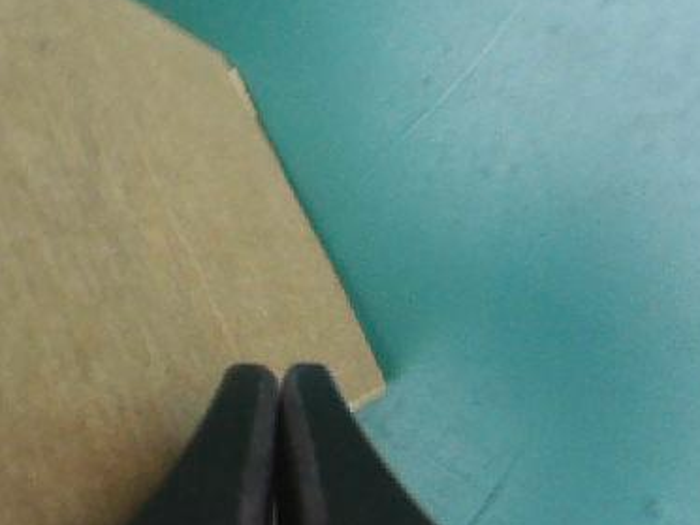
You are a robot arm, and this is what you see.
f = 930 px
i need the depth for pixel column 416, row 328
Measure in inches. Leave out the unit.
9.7
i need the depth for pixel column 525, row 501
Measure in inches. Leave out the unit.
9.6
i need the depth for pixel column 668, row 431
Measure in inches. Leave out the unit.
9.2
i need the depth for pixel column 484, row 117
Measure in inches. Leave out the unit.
9.4
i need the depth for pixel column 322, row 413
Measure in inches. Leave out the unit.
4.1
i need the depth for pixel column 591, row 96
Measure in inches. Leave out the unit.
9.2
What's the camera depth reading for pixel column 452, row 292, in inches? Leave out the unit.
9.6
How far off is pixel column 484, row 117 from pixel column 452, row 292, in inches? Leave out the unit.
1.8
